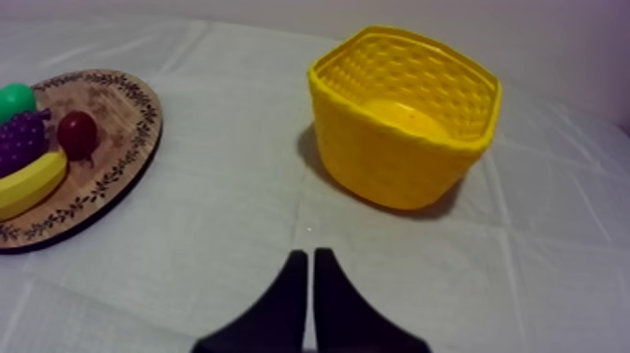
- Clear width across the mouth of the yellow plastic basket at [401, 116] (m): 0.22
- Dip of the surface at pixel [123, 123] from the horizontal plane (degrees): 13
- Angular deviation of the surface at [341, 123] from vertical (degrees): 7
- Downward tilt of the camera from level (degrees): 45
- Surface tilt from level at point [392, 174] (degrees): 83
